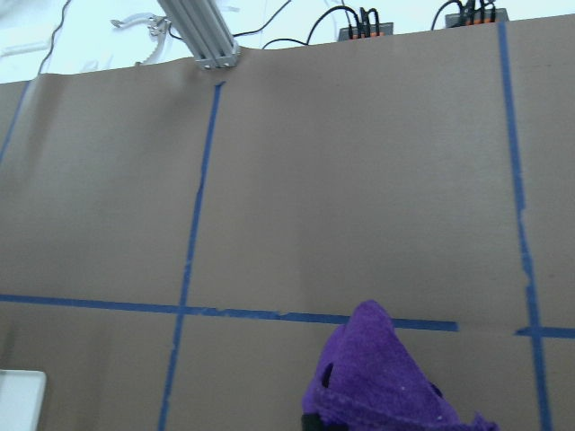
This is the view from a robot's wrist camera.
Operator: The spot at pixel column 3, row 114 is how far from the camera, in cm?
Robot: 75.9cm
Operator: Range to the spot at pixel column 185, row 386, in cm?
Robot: 48.3cm
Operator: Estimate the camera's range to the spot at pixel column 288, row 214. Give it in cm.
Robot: 53.1cm
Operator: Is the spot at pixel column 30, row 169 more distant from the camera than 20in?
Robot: Yes
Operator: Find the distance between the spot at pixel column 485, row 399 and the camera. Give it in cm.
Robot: 40.1cm
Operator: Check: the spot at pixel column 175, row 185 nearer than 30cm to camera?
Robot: No
